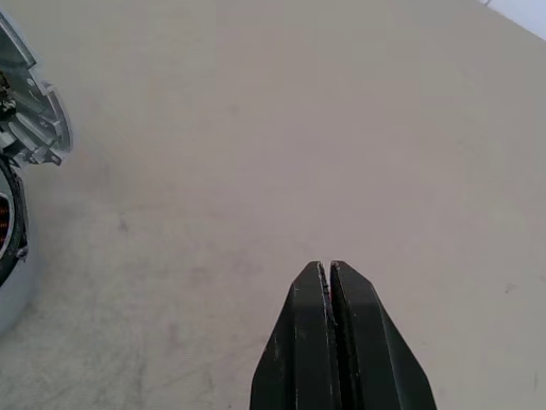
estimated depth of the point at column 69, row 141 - 7 in
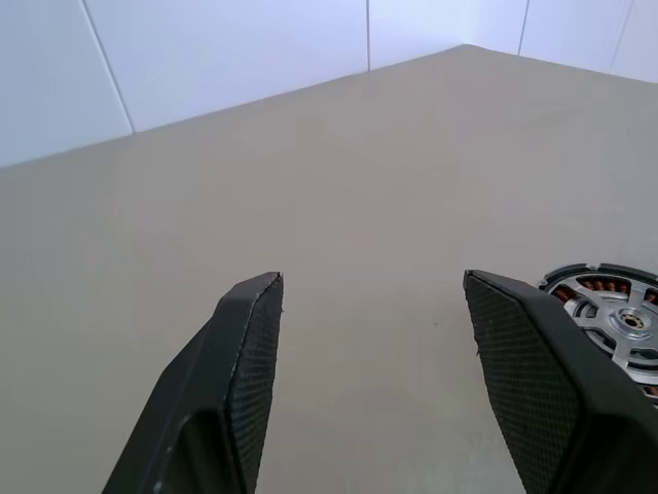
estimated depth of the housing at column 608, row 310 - 8 in
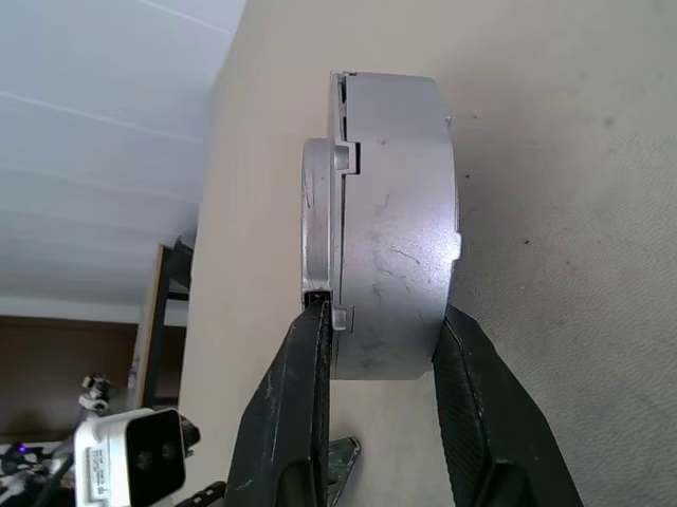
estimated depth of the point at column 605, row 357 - 4 in
